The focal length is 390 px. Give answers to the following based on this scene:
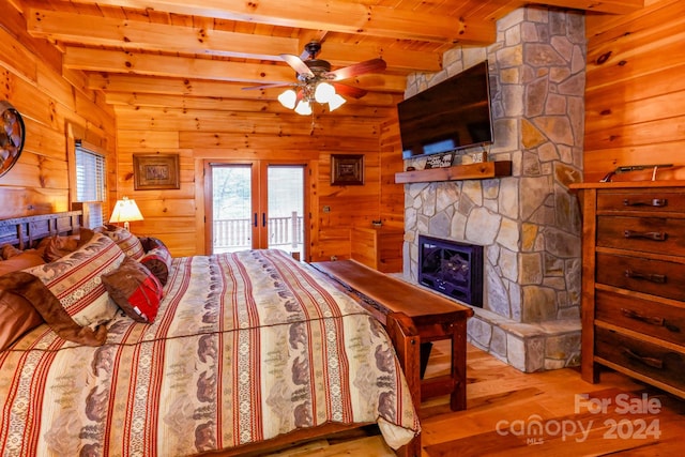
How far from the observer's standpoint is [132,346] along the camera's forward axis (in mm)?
1677

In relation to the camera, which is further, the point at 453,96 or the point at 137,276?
the point at 453,96

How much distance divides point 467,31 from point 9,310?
11.2ft

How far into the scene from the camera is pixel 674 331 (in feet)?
7.25

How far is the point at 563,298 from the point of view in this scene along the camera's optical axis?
323 cm

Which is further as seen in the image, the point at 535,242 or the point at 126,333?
the point at 535,242

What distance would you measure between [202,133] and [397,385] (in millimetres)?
4839

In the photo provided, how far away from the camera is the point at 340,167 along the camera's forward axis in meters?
6.27

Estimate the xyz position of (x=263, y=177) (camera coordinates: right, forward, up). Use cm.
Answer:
(-118, 592, 77)

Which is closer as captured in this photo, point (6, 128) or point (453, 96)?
point (6, 128)

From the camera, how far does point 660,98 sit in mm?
2658

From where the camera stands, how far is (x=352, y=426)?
1947 millimetres

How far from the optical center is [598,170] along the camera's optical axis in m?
3.10

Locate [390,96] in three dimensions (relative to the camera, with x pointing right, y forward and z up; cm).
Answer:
(66, 548, 183)

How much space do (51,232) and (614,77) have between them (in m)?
4.32

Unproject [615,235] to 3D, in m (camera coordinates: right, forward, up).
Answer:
(1.76, 2.53, -0.05)

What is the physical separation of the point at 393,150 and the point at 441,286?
2766 millimetres

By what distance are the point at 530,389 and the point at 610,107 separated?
2176mm

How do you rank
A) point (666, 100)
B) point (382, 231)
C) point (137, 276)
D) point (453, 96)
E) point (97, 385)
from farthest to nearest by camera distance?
point (382, 231) > point (453, 96) > point (666, 100) > point (137, 276) > point (97, 385)

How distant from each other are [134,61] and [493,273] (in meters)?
3.87

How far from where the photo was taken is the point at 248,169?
590cm

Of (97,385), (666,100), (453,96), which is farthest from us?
(453,96)

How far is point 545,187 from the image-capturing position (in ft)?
10.3
